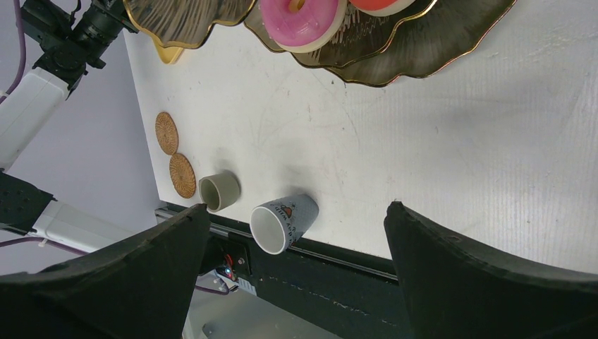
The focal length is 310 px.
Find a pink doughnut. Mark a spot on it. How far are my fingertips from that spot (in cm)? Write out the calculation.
Where the fingertips would meet: pixel (296, 208), depth ≈ 14.9 cm
Pink doughnut: pixel (302, 21), depth ≈ 21.8 cm
Ahead = object depth − fingertip depth = 21.8 − 14.9 = 6.9 cm
Right of the fingertips ≈ 0.3 cm
Down from the fingertips ≈ -12.6 cm
Straight-line distance = √(ahead² + right² + down²) = √(6.9² + 0.3² + (-12.6)²) = 14.4 cm
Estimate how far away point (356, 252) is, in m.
0.442
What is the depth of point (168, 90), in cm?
65.4
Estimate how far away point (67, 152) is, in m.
0.700
